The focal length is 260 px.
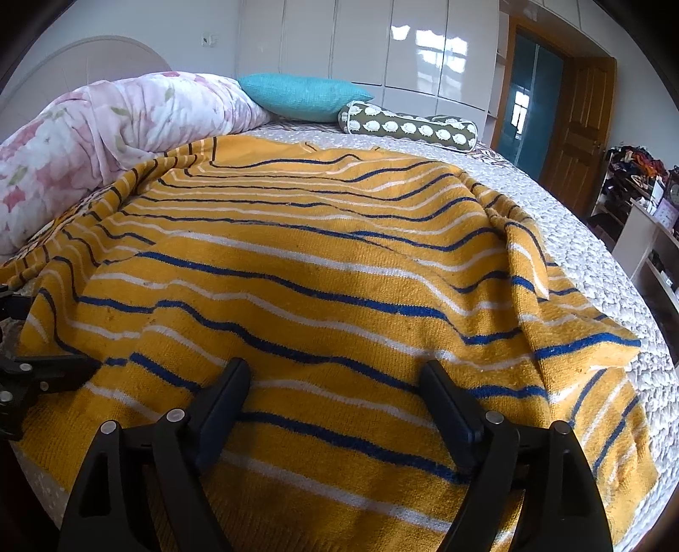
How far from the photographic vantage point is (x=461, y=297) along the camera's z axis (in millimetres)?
145

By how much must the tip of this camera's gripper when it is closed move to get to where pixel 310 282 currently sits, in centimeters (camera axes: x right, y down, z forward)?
(-1.5, -4.2, 1.6)

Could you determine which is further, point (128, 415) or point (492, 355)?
point (492, 355)

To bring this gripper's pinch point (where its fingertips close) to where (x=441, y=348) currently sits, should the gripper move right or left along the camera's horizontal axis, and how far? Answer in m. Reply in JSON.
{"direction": "right", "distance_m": 0.049}

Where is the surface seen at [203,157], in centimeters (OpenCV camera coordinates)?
(-22.4, -22.9, 36.0)

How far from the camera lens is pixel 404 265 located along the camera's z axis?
0.481ft

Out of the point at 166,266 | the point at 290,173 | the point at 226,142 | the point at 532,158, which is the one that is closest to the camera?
the point at 166,266

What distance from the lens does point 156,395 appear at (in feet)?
0.269

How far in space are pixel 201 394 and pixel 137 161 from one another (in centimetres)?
58.0

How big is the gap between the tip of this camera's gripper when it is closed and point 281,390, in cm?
3.8

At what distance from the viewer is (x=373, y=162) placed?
27.5cm

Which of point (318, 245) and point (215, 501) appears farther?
point (318, 245)

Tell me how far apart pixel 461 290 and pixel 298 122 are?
103.1 centimetres

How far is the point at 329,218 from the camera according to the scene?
0.684 feet

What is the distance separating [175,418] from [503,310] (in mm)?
157

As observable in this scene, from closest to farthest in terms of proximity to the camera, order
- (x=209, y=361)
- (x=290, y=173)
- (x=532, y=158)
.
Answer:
(x=209, y=361), (x=290, y=173), (x=532, y=158)

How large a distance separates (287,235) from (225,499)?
0.466 feet

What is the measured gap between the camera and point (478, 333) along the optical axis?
121 mm

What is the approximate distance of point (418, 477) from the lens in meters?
0.070

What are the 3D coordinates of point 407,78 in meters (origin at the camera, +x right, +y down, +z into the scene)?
(0.569, -1.674, 1.474)

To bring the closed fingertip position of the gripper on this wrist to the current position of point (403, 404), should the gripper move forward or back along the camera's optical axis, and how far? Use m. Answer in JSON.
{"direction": "back", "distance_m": 0.034}

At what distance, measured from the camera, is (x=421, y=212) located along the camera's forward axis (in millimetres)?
222

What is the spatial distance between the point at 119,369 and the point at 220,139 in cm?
41.6

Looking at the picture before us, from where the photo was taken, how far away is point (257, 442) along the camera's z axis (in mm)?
81

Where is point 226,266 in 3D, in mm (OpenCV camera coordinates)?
(-68, -16, 152)

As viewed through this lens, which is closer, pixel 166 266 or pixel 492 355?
pixel 492 355

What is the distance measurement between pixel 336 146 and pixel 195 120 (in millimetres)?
369
